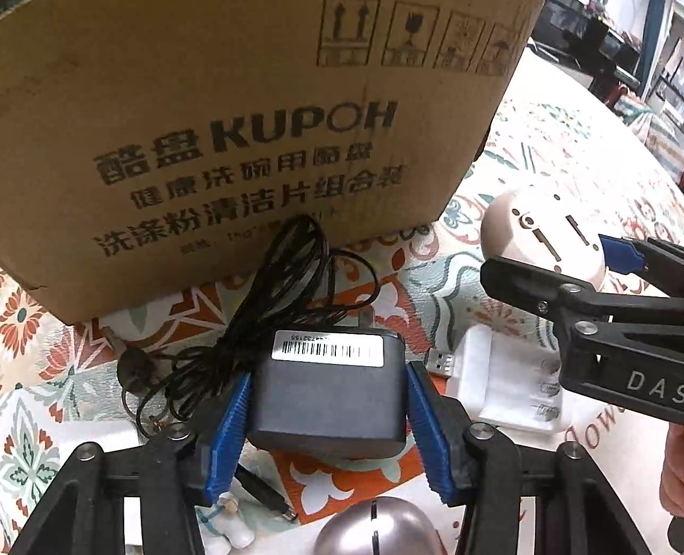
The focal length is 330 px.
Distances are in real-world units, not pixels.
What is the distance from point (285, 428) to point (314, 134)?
0.312ft

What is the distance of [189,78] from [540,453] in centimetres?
13.4

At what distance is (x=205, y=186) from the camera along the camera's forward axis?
103 millimetres

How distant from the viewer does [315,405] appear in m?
0.095

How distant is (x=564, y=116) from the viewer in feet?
1.225

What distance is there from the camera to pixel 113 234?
0.100 metres

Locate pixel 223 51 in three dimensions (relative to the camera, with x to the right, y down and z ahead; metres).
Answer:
(-0.030, -0.058, 0.066)

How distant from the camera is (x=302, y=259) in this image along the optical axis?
0.146 metres

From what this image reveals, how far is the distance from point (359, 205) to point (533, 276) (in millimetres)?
84

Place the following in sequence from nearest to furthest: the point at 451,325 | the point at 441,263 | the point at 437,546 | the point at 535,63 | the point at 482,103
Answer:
the point at 437,546 < the point at 482,103 < the point at 451,325 < the point at 441,263 < the point at 535,63

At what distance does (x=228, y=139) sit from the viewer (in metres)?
0.092

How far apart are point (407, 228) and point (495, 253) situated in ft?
0.225

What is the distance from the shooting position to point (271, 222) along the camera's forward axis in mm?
137

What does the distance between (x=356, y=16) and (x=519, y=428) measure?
183mm

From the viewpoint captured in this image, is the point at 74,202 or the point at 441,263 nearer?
the point at 74,202

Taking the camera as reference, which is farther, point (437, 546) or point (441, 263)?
point (441, 263)

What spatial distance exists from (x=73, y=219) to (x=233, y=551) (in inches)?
5.72

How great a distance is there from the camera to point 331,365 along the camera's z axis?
102 mm

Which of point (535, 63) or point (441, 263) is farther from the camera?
point (535, 63)

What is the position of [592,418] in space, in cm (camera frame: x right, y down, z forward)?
(15.7, 8.5, 14.7)

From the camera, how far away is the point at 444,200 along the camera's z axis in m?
0.180

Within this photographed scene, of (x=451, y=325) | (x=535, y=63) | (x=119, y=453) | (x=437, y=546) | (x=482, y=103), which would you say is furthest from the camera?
(x=535, y=63)

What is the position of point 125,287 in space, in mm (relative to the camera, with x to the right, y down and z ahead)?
(-99, 4, 128)
